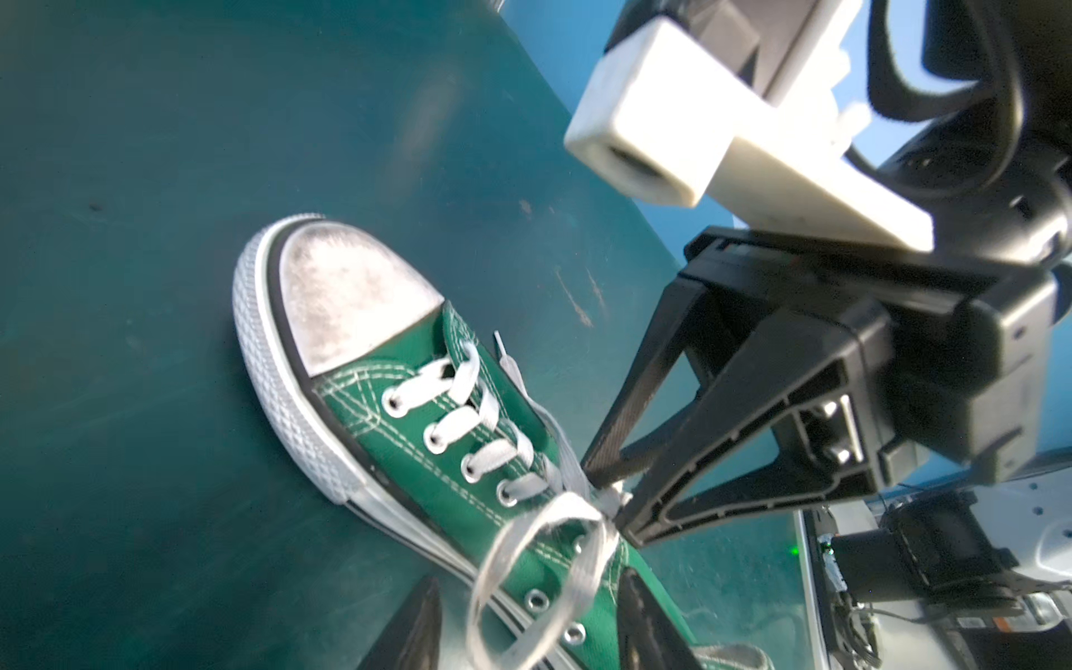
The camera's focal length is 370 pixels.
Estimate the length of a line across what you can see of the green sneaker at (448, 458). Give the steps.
Physical size: about 8.0 cm
Edges: (367, 520), (529, 398)
Apparent size = sqrt((529 - 367)^2 + (520 - 398)^2) = 203 px
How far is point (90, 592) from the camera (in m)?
0.092
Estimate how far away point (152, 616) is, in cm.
9.7
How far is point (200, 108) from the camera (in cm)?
16.4
